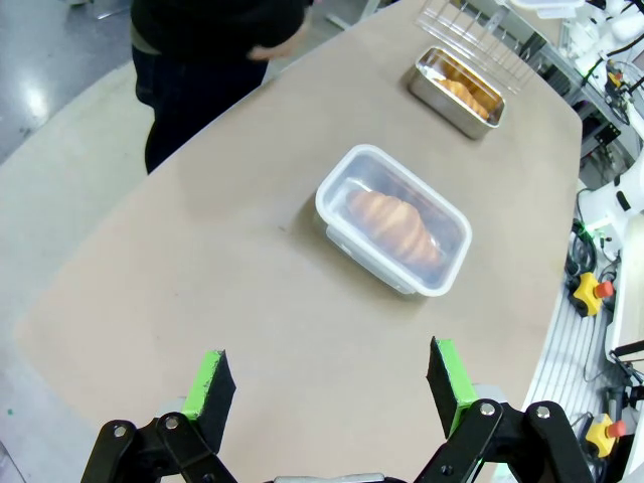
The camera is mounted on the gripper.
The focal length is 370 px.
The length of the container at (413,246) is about 19.2 cm.
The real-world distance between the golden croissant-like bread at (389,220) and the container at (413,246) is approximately 4.3 cm.
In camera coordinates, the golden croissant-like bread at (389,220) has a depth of 43.8 cm.
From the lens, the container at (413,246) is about 44.2 cm away.
